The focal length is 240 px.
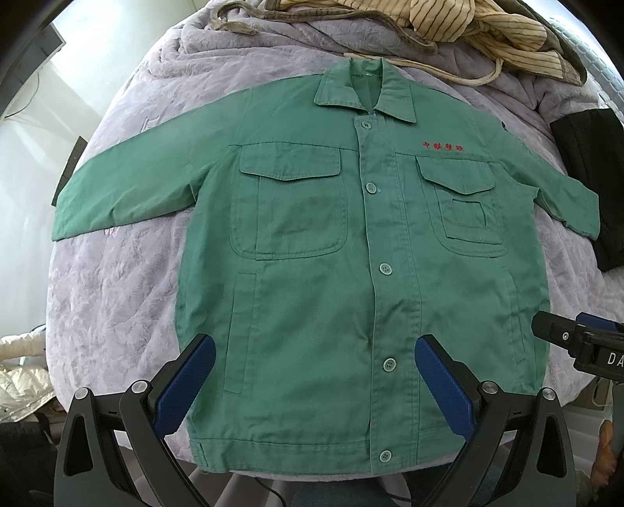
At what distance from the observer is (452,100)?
0.329 metres

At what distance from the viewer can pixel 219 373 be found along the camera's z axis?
221 millimetres

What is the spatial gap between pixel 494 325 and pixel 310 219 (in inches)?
9.69

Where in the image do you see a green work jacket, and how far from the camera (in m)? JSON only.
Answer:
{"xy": [312, 281], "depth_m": 0.242}

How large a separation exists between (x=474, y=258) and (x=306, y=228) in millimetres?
203

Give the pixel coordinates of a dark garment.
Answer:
[592,179]

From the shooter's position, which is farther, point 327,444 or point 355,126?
point 355,126

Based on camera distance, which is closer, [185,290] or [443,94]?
[185,290]

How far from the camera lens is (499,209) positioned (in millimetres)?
267

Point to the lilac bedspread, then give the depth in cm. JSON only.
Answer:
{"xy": [109, 288], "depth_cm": 27.8}

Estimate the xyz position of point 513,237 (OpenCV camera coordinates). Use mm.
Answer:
(280, -38, 251)

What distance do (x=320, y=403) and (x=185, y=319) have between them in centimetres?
16.7

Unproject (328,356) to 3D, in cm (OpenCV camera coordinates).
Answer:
(1.6, 8.6, 21.7)

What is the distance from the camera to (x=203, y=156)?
311mm

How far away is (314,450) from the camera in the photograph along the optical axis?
0.657 ft

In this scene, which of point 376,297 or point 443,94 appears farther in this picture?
point 443,94

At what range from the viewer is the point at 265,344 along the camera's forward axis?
0.225 metres

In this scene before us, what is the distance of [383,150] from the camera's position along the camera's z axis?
29.9 cm

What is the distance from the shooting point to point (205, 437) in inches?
8.03

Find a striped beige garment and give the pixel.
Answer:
(468,23)

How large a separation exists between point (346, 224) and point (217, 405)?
0.239 m
